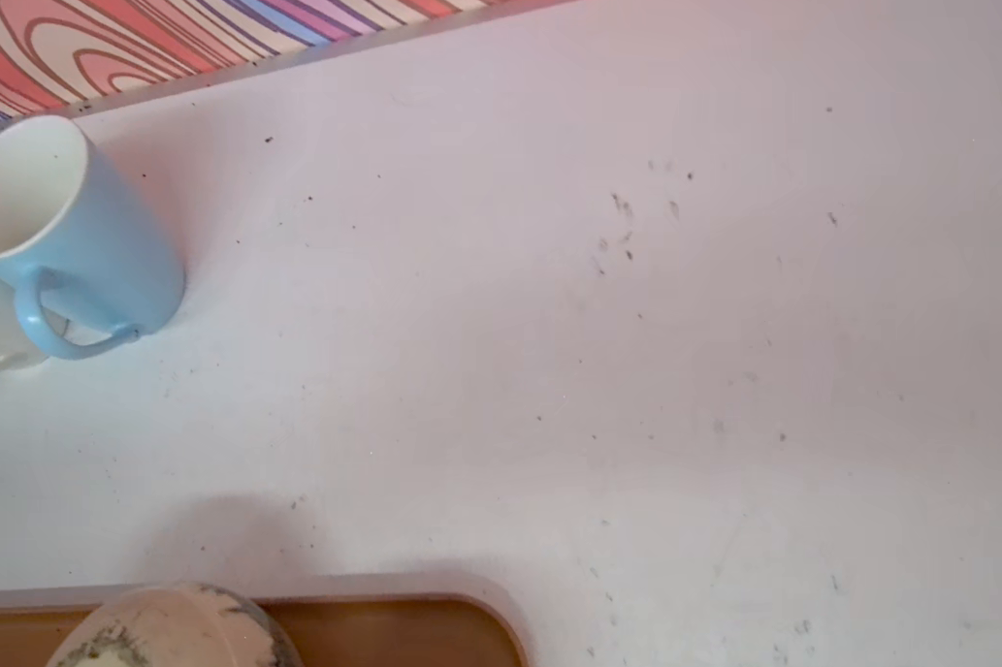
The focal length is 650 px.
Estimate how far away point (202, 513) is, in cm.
35.4
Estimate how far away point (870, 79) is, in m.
0.347
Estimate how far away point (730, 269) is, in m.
0.327
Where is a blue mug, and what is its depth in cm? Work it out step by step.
Location: (83, 242)
Edge pixels: (11, 286), (129, 189)
Size in the image = sqrt((129 - 11)**2 + (286 - 189)**2) = 153 px
Real size ~ 7.4 cm
Depth = focal length * real size / size in the image = 650 * 7.4 / 153 = 31.4 cm
